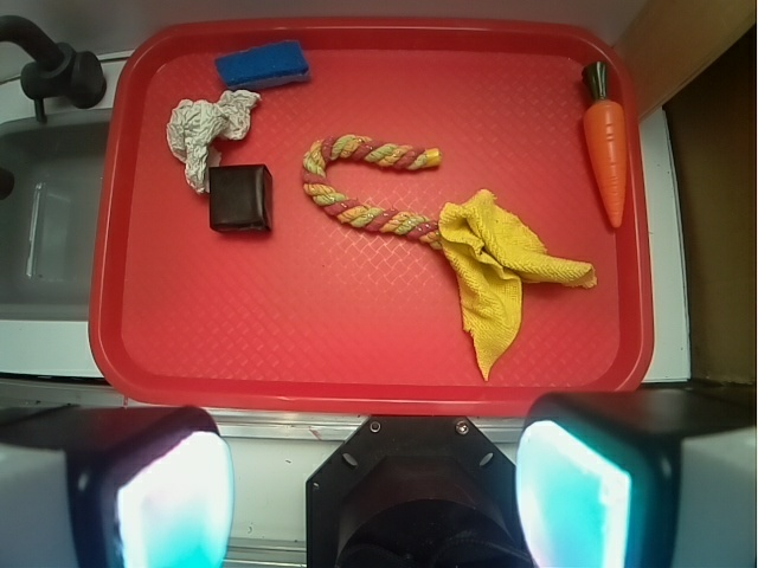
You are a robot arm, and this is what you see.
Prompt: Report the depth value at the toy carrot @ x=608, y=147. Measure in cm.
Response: 30.0 cm

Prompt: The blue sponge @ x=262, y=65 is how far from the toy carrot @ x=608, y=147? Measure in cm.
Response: 29.2 cm

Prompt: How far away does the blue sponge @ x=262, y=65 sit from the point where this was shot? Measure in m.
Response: 0.321 m

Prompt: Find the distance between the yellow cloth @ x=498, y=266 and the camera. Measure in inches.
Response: 11.1 in

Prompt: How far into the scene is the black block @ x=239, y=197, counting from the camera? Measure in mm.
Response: 298 mm

